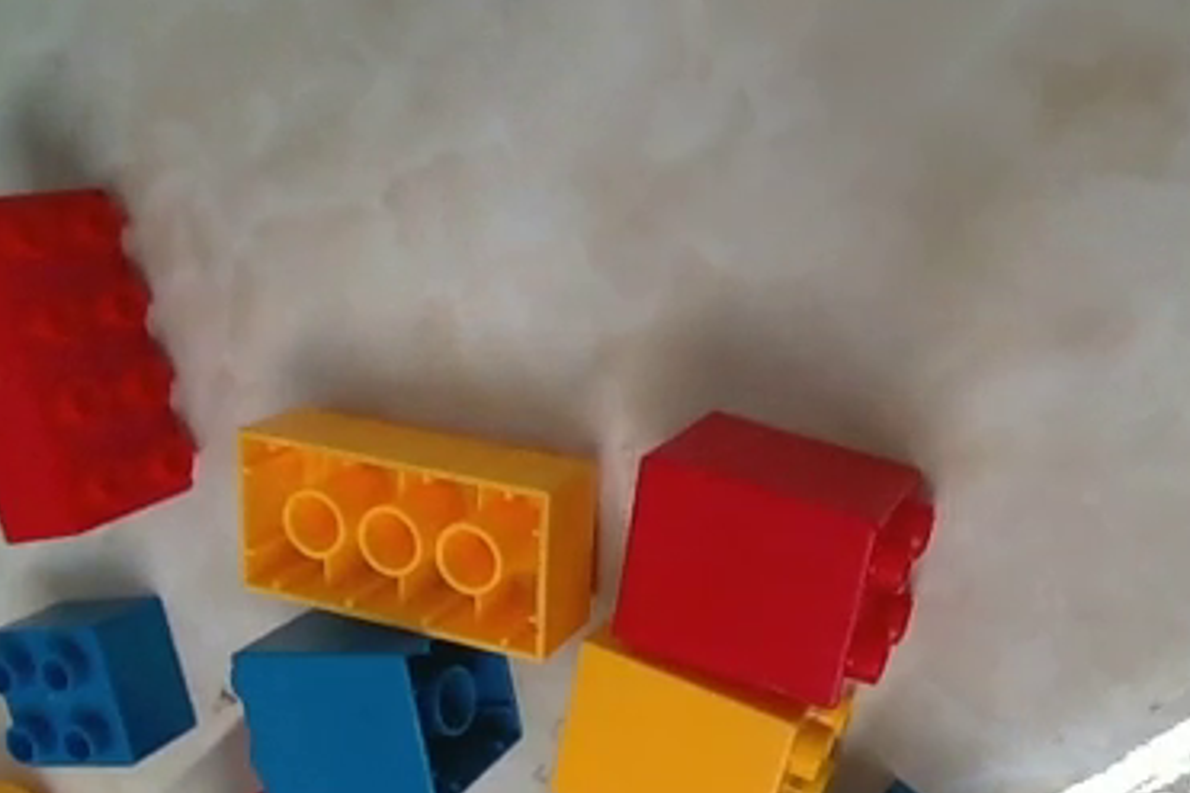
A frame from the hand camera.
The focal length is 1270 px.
Question: If the camera wanted to lean toward the long orange brick seen at <415, 524>, which way would it lean, left or right?
Answer: left

Question: If the arm is centered on the long orange brick seen at <415, 524> and needs to be centered on the orange block seen at <694, 759>, does it move right or left in the camera view?
Answer: right

Question: If you crop this photo a little at a time from the top edge, which of the orange block seen at <694, 759> or the red cube seen at <768, 557> gets cut off first?
Answer: the red cube

Question: Which of the orange block seen at <694, 759> or the red cube seen at <768, 557> survives longer if the picture is cropped downward from its top?
Answer: the orange block

